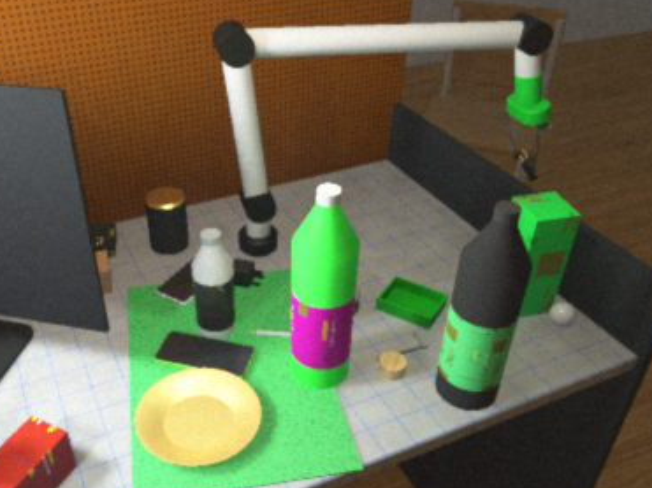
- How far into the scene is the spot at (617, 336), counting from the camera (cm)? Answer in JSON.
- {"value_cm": 112.1}
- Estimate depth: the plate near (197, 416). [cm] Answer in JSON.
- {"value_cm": 93.6}
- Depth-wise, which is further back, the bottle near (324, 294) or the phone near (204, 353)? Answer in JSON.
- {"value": "phone"}
